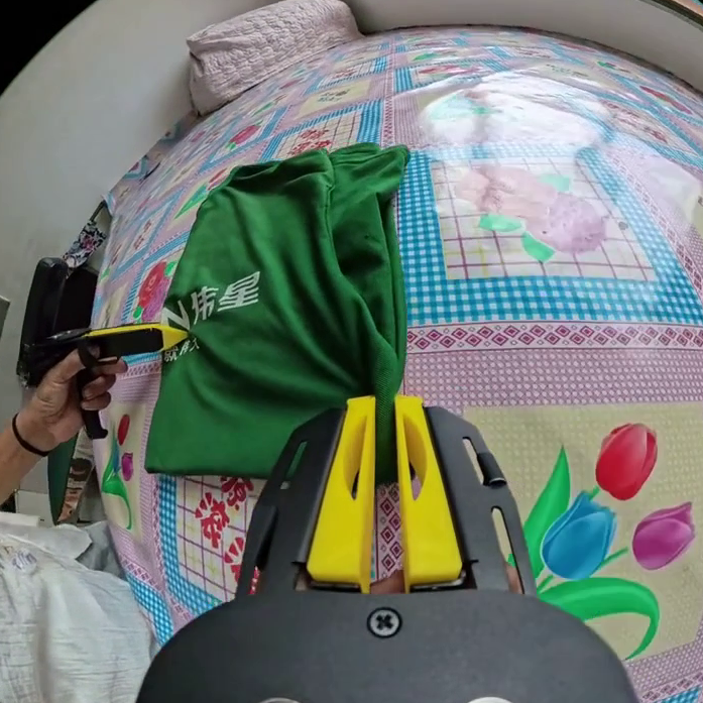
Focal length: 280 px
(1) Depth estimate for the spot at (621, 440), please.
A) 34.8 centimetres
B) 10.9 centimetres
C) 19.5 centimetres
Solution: B) 10.9 centimetres
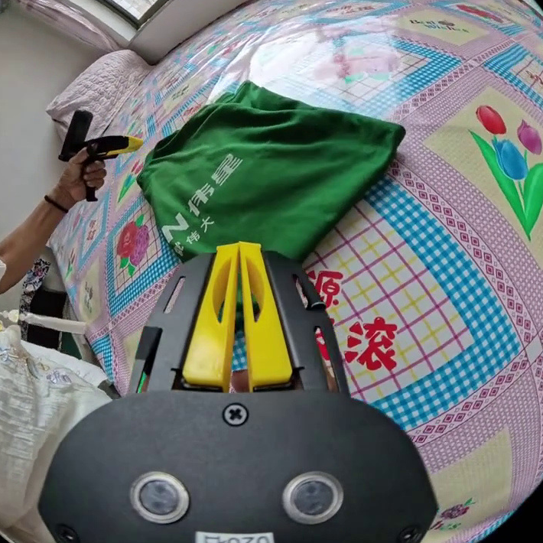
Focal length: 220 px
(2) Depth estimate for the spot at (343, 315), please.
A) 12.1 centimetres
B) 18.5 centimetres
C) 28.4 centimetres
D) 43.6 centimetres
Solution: B) 18.5 centimetres
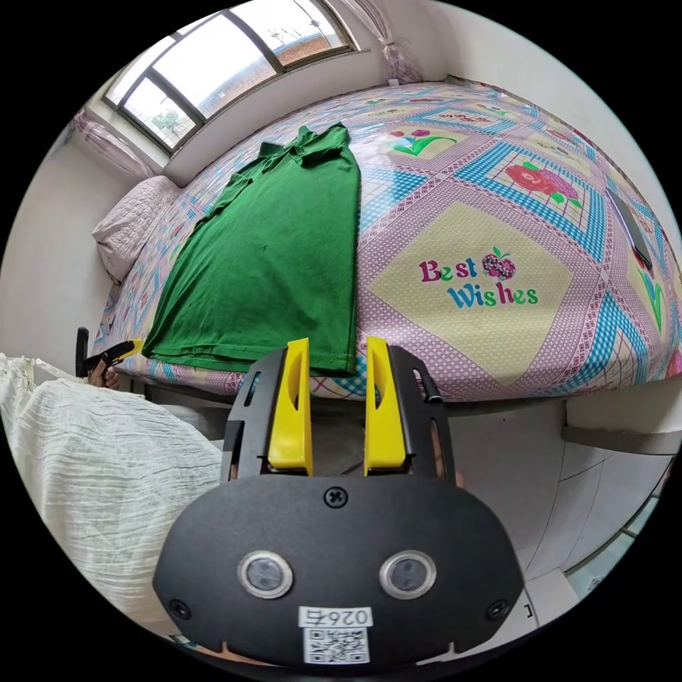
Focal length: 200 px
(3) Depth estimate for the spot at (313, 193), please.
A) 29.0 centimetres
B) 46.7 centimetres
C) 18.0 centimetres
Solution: A) 29.0 centimetres
